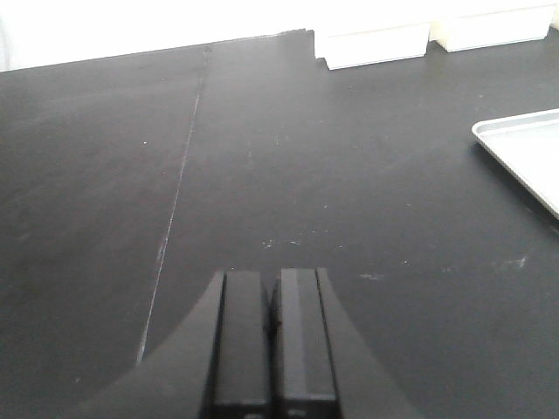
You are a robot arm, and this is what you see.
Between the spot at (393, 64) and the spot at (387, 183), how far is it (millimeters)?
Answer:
268mm
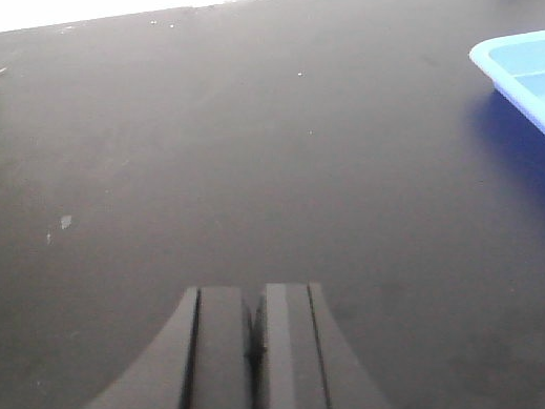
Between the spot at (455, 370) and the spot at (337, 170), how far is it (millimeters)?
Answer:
171mm
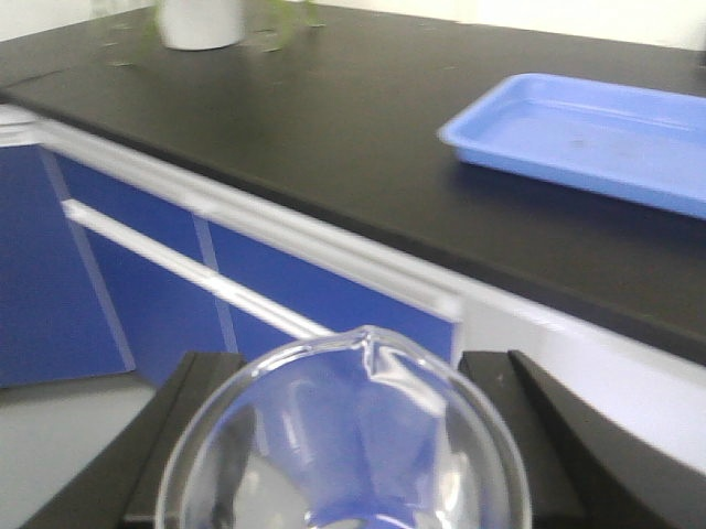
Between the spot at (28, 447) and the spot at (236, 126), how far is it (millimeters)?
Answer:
984mm
